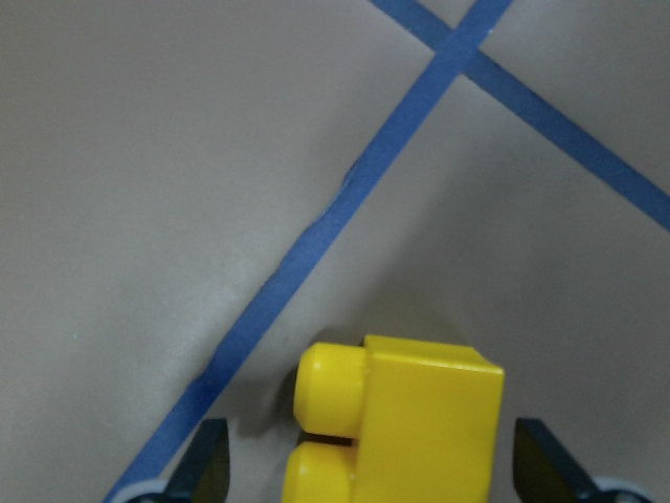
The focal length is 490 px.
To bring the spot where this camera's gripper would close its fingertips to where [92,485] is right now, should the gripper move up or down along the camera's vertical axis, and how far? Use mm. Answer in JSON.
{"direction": "down", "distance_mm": 22}

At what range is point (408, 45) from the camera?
16.5 cm

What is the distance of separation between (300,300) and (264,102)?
6.8 centimetres

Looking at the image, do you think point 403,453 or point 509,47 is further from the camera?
point 509,47

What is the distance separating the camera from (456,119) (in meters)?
0.166

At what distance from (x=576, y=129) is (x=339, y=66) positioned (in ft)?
0.276

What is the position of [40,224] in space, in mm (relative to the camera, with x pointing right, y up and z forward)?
(-100, 10, 163)

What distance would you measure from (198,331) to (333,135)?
0.081m

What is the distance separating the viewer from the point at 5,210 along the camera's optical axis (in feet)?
0.532

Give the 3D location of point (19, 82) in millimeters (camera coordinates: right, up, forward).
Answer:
(-106, 57, 161)

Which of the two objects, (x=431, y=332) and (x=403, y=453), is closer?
(x=403, y=453)

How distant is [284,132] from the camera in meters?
0.164

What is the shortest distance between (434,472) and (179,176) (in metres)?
0.122

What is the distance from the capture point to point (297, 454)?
14.9 cm

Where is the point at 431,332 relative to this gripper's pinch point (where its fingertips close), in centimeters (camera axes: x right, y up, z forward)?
(2.0, 3.0, 0.7)

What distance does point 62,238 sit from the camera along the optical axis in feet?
0.535

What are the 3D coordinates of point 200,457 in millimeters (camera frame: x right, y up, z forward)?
(-35, -51, 122)

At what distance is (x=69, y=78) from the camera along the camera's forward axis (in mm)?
162

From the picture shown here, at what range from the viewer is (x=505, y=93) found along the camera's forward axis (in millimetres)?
166

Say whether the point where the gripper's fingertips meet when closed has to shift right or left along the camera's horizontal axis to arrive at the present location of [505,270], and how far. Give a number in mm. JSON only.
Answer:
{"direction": "right", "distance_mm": 45}

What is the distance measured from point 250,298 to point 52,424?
8.0 centimetres

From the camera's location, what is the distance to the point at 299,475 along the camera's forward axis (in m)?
0.144

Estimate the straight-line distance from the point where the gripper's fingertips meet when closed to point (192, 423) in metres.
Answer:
0.062

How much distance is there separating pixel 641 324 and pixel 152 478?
17.7 centimetres

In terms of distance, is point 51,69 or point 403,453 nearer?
point 403,453
